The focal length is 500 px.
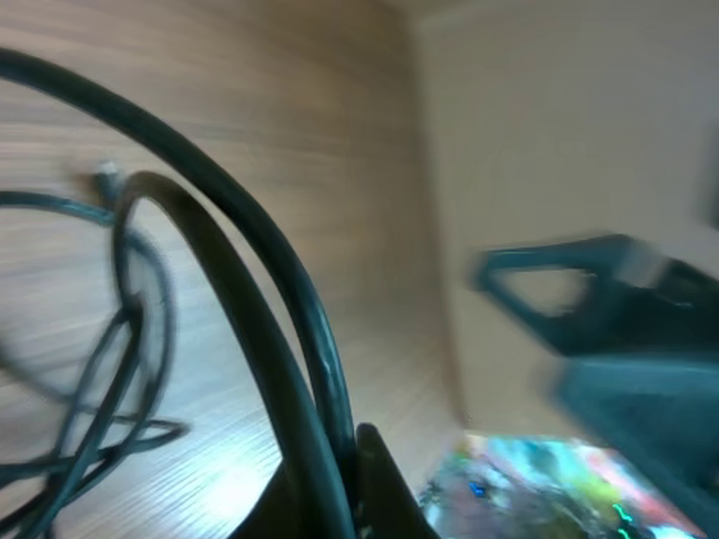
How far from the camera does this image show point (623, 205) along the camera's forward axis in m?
0.768

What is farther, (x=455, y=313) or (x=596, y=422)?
(x=455, y=313)

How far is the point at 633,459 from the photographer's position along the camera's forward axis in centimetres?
14.8

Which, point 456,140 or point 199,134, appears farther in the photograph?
point 456,140

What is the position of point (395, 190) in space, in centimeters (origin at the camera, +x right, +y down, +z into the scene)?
(5.5, -12.2, 76.8)

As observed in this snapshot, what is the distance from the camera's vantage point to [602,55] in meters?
0.748

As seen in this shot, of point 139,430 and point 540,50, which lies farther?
point 540,50

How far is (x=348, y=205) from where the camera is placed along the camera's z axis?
0.653m

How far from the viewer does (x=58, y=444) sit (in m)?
0.327

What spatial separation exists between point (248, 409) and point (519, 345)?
567 millimetres

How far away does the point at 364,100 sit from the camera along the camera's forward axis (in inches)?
27.73

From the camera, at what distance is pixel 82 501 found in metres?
0.338

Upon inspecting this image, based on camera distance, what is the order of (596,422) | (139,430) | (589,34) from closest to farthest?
(596,422) → (139,430) → (589,34)

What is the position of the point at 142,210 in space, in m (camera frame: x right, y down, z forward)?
(-0.177, -0.048, 0.394)

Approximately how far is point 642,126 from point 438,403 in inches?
21.13

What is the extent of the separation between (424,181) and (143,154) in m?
0.546

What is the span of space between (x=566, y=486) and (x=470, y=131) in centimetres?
195.7

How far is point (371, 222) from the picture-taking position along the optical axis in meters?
0.700

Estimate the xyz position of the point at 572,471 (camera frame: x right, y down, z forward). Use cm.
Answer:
(94.1, 89.7, 219.9)

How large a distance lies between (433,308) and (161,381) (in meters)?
0.543

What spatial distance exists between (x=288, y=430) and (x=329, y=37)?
656mm

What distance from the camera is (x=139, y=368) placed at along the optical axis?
1.250 ft

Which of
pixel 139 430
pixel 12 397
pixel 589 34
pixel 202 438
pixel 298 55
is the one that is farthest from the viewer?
pixel 589 34
